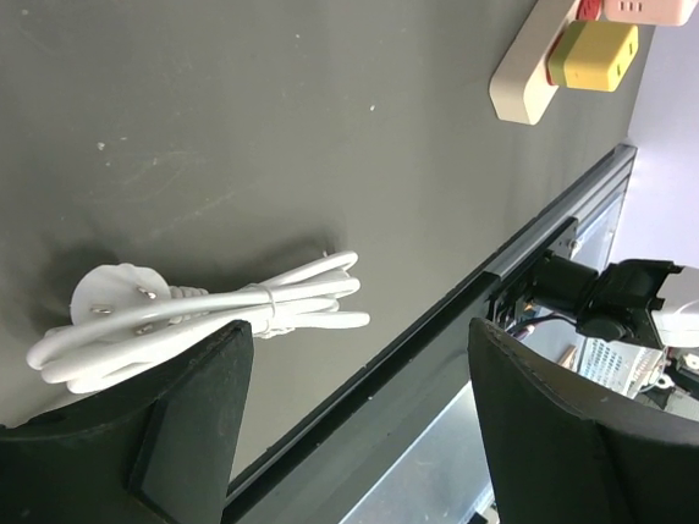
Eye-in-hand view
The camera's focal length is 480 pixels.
If I drew a straight line from the surface at (439,81) to the surface at (31,192), how long would it be? Reply in plain English.
=> Roughly 23.9 cm.
Which one is more in the foreground, the surface at (440,519) or the surface at (347,307)? Reply in plain English.
=> The surface at (347,307), I think.
How far away does the surface at (155,227) sit from the point where this was shot? Reply in plain English.
=> 20.3 cm.
So how far is the surface at (672,72) from the surface at (67,414)? Reply in plain English.
=> Roughly 77.9 cm in a straight line.
How far does the camera sit from the surface at (31,192)? Reply in plain English.
=> The depth is 16.5 cm.
Which is at a greater distance from the camera, the surface at (439,81) or the surface at (67,414)? Reply in plain English.
=> My answer is the surface at (439,81).
what's the real distance the surface at (347,307) to the surface at (155,227)
Reply in plain English.
=> Around 15.5 cm, point to point.
So how far away from us is the surface at (672,72) in this picture? Reply in plain English.
=> Maybe 62.7 cm.
